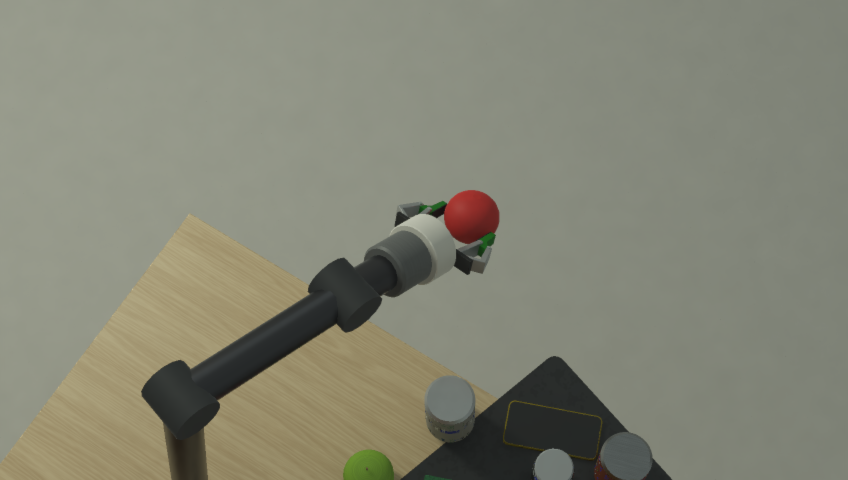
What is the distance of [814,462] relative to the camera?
9.442 ft

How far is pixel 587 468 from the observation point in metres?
2.133

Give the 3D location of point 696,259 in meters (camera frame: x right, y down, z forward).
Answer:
(0.581, 0.042, 3.050)

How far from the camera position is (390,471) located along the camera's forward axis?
2.085 metres

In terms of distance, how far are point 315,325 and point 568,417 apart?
604 mm

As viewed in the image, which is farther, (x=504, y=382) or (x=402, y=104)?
(x=402, y=104)

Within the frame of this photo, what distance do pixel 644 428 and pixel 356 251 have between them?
713 mm

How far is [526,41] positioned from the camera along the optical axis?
3263mm

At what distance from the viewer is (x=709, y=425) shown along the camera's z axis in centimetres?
291.2

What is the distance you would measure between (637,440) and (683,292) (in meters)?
1.032

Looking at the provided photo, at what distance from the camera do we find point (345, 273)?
5.618ft

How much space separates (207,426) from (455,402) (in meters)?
0.393

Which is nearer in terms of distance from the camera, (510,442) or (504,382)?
(510,442)

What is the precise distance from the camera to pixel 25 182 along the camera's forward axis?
10.360 ft

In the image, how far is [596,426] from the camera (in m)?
2.148

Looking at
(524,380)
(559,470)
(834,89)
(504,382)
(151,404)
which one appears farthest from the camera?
(834,89)

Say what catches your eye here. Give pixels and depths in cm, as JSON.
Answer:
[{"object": "phone", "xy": [552, 430], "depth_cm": 214.8}]

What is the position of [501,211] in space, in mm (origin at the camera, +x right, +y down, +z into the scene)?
(168, -62, 3104)
